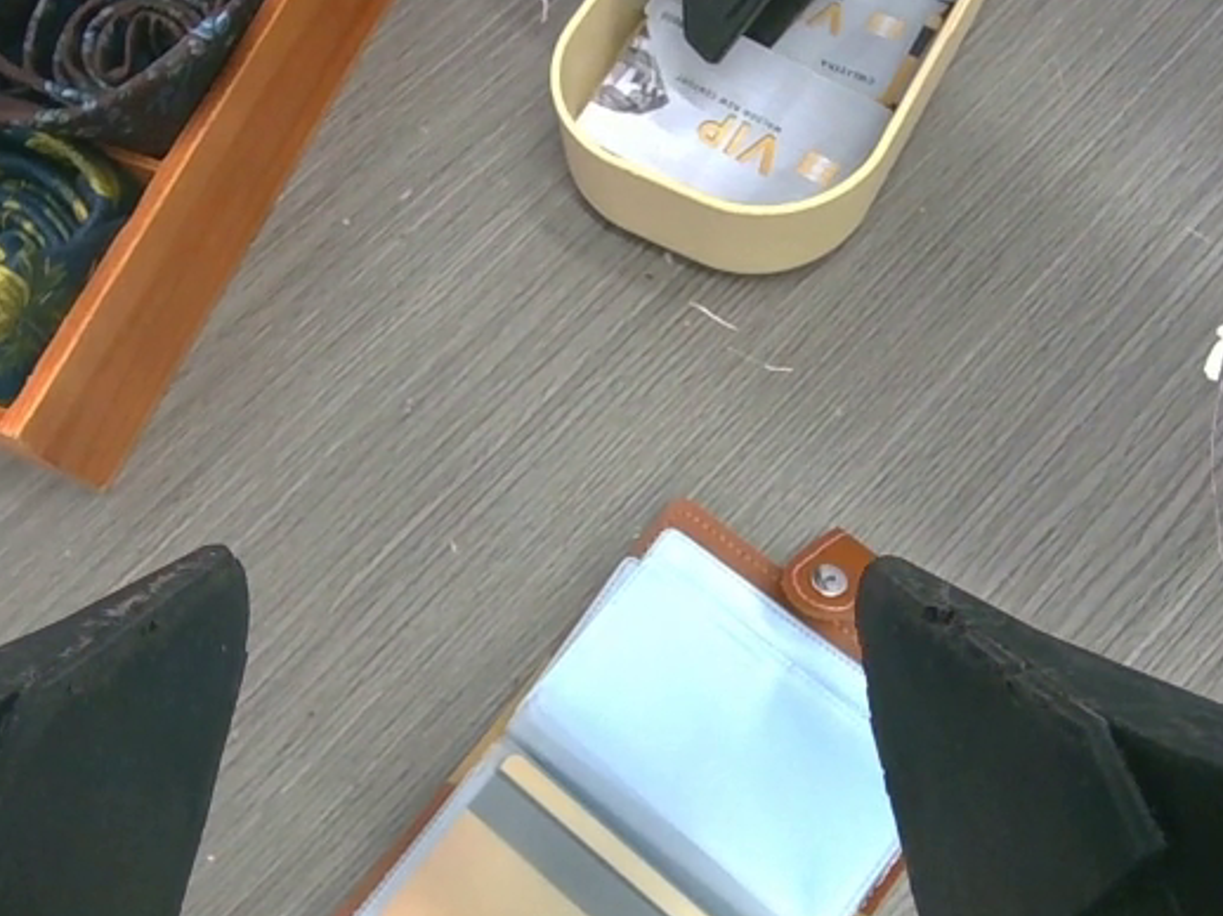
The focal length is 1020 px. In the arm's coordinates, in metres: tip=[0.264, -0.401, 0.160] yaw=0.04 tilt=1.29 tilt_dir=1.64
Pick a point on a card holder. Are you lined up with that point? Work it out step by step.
Card holder: at (676, 794)
Going straight down, the gripper lands at: (601, 722)
Offset right in the picture: about 0.018 m
Offset up in the picture: about -0.018 m
Picture right, in the arm's axes = (cos(yaw), sin(yaw)) = (cos(0.04), sin(0.04)) = (0.999, 0.040)
Picture up, in the arm's axes = (-sin(yaw), cos(yaw)) = (-0.040, 0.999)
Move = offset right * picture right + offset up * picture up = 0.018 * (0.999, 0.040) + (-0.018) * (-0.040, 0.999) = (0.019, -0.017) m
New position = tip + move = (0.264, -0.401) + (0.019, -0.017) = (0.283, -0.418) m
Distance to move = sqrt(0.019^2 + (-0.017)^2) = 0.025 m
Lined up (within 0.02 m)? 0.025 >= 0.02, so no
